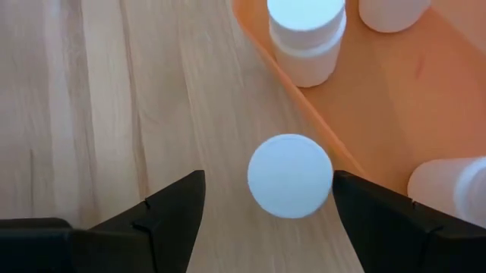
<question>The basket at x=395, y=99 vs. the pill bottle at x=290, y=176 — which is nearer the gripper?</question>
<answer>the pill bottle</answer>
